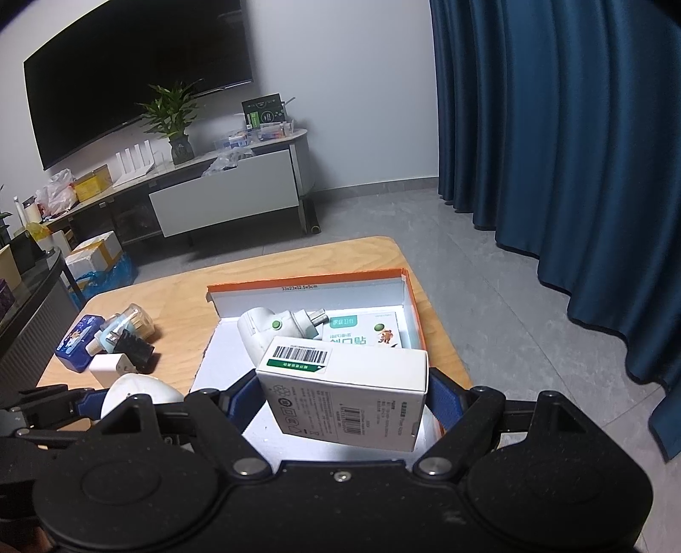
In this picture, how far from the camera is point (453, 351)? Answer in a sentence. Relative to the camera, point (453, 351) sits at a depth of 0.28 meters.
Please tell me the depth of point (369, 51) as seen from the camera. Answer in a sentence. Point (369, 51) has a depth from the camera of 1.21 meters.
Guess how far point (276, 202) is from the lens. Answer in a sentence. The depth of point (276, 202) is 1.18 meters.
